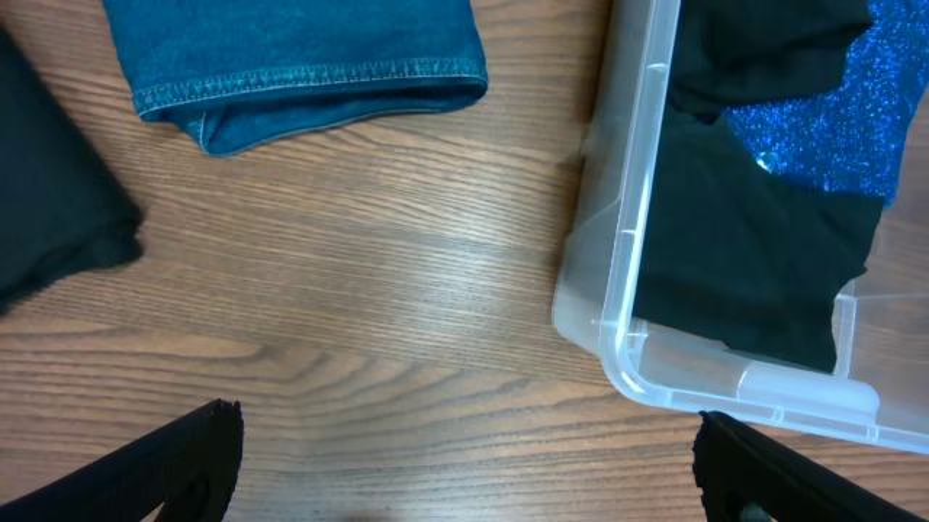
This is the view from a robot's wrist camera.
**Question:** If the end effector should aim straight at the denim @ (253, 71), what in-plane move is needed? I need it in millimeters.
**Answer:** Left: 125 millimetres, up: 52 millimetres

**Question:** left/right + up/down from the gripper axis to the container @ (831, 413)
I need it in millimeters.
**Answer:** Right: 189 millimetres, down: 104 millimetres

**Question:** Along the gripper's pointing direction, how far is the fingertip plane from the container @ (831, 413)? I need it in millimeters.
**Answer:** ~112 millimetres

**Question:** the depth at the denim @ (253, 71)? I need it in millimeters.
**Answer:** ~274 millimetres

